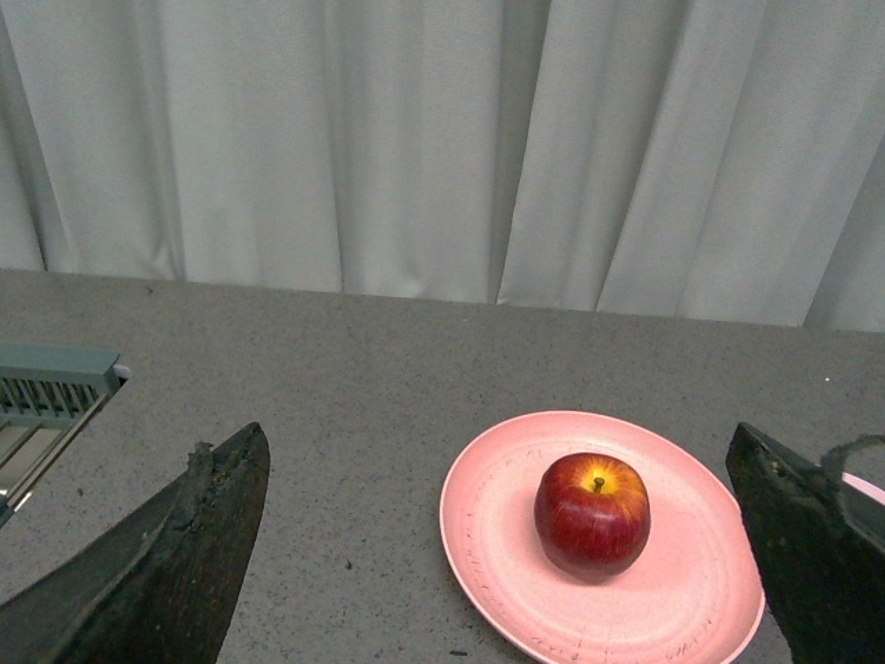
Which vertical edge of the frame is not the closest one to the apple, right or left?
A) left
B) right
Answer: A
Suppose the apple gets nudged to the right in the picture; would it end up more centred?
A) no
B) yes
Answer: A
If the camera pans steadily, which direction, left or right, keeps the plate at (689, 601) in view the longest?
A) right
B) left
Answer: A
